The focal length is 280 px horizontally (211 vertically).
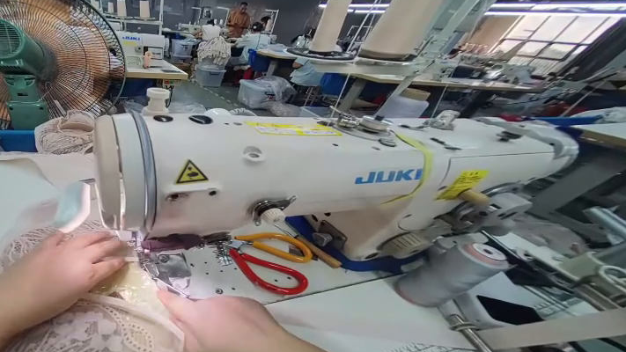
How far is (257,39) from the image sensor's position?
4.260m

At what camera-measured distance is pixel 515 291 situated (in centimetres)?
49.5

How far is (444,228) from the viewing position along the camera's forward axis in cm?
43.3

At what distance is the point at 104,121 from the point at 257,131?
112 millimetres

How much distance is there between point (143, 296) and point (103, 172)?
0.726ft

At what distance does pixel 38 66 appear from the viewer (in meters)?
0.441

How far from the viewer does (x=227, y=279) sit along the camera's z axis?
327mm

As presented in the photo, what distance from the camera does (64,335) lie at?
16.8 centimetres

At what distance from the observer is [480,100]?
4.623 m

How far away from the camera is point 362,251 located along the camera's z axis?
40.0 cm

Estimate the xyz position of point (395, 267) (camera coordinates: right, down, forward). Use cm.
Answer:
(9.9, 16.6, 47.2)

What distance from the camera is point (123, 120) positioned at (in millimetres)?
145

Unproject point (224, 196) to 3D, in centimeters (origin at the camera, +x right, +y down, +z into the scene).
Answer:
(-5.5, 1.8, 17.9)

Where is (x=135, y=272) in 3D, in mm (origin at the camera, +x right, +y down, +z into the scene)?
(-191, 151, 270)
